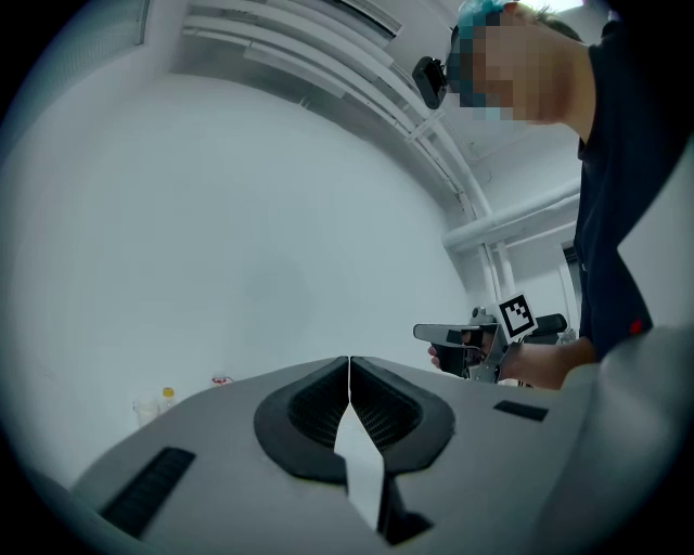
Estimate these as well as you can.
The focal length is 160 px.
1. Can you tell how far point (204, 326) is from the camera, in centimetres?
36.2
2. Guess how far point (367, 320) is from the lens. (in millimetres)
715
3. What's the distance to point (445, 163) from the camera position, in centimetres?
138.9
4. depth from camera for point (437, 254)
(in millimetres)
1399
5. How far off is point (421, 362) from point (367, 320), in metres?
0.510
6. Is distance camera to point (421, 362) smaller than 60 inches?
Yes
